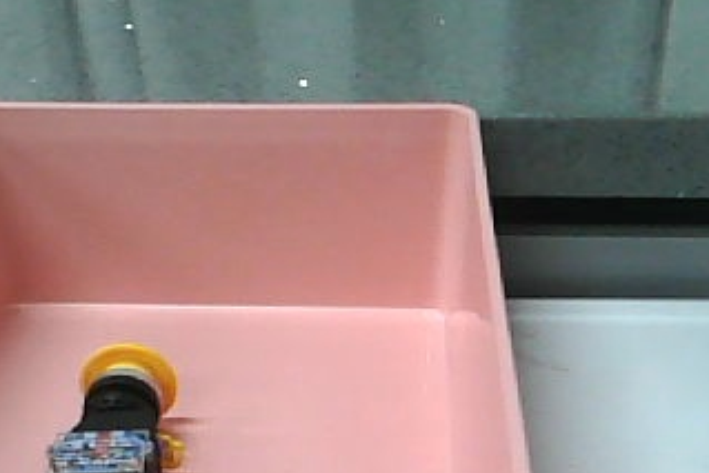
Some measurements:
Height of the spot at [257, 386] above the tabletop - 0.000 m
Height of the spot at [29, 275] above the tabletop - 0.018 m
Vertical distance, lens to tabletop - 0.253 m
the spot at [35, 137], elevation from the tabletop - 0.087 m
